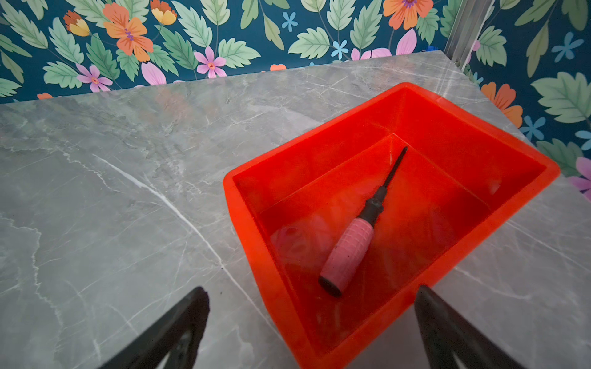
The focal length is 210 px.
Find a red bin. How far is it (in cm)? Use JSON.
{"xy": [472, 128], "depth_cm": 16.2}
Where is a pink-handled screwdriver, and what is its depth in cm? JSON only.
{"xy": [355, 236], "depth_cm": 15.5}
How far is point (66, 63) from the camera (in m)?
0.400
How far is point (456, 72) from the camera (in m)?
0.324
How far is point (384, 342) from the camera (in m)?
0.134
